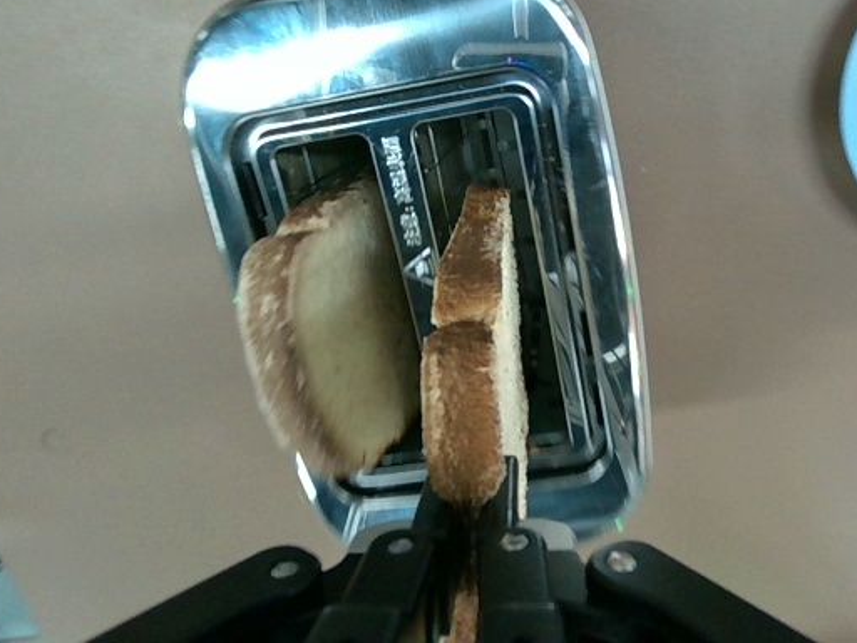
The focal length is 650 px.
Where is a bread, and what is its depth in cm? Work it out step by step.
Pixel: (327, 325)
Edges: (296, 208), (361, 470)
Apparent span = √((361 − 296)² + (470 − 208)²) = 270 px
Actual span ≈ 9.8 cm
Depth = focal length × actual span ÷ apparent span = 650 × 9.8 ÷ 270 = 23.6 cm
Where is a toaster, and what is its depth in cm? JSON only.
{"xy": [431, 69], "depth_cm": 21.8}
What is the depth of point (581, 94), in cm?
22.2
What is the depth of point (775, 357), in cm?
44.2
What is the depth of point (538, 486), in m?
0.27
